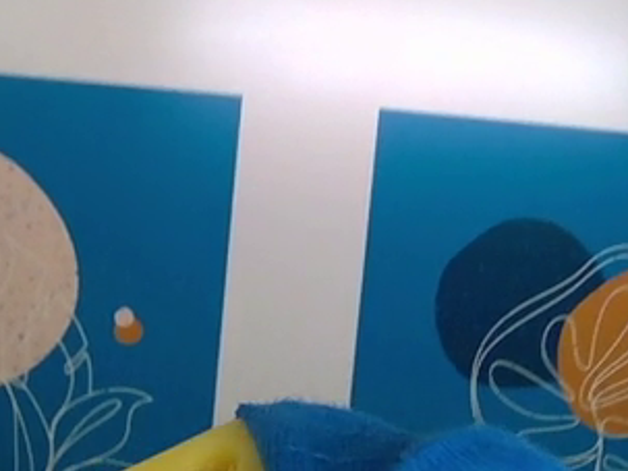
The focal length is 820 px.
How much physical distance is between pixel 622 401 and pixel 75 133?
1.827ft

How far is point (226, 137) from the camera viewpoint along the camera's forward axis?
720 millimetres

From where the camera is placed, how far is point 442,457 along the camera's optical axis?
7.9 centimetres

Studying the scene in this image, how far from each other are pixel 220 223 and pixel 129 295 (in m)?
0.106

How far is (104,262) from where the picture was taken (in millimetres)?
731

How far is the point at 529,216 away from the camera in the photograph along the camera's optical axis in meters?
0.749

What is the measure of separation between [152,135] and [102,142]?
0.045 metres

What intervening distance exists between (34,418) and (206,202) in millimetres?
254

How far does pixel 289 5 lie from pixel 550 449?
472 millimetres

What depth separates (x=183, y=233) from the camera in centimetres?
73.2

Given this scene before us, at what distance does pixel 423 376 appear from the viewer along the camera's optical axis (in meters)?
0.766

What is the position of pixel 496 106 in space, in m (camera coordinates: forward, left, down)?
(0.731, -0.163, -0.116)

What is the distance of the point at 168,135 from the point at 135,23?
0.338ft

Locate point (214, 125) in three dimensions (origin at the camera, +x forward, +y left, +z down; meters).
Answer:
(0.718, 0.089, -0.098)

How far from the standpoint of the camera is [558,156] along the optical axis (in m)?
0.742

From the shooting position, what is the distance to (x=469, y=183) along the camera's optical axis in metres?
0.741

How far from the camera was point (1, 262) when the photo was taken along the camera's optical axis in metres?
0.725

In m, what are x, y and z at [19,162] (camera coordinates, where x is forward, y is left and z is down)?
(0.712, 0.263, -0.065)
